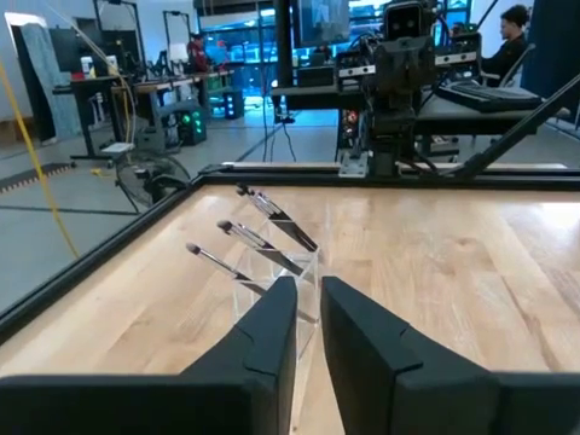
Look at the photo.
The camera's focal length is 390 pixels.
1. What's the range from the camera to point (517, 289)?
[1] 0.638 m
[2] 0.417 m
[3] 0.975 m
2
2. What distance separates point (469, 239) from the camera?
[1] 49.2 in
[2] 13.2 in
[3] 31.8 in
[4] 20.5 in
4
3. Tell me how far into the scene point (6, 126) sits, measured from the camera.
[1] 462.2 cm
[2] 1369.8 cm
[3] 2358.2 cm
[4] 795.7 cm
1
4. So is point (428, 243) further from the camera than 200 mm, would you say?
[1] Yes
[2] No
1
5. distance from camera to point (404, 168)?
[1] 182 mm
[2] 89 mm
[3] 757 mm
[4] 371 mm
3
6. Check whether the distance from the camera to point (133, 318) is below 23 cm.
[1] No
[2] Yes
1
